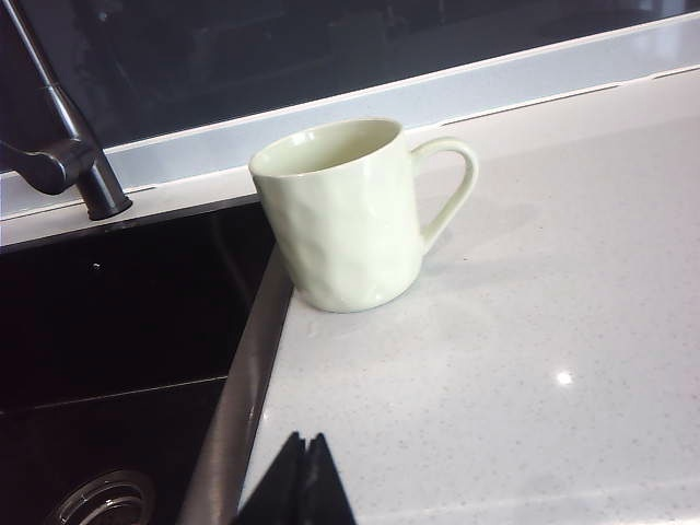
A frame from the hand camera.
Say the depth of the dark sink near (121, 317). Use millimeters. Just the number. 542
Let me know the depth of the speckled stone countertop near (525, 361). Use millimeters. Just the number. 232
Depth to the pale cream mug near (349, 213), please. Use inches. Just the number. 10.2
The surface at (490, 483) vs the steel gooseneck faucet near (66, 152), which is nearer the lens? surface at (490, 483)
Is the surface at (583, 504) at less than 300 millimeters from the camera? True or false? True
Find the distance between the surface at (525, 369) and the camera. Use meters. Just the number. 0.228
